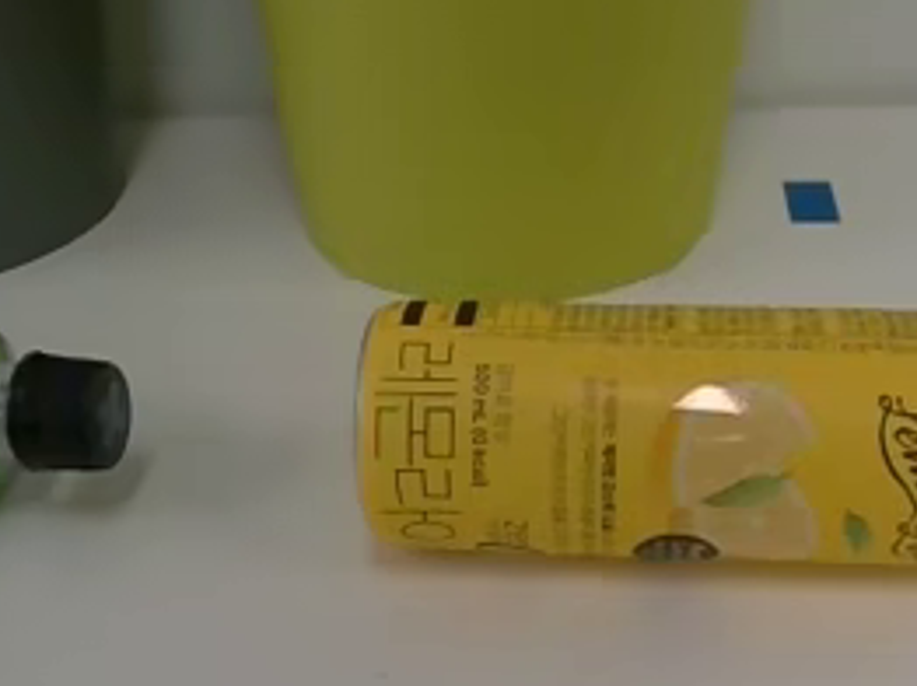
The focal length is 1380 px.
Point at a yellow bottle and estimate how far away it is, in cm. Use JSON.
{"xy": [698, 442], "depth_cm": 32.2}
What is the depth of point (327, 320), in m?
0.474
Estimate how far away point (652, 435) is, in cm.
32.3
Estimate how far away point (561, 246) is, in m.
0.467
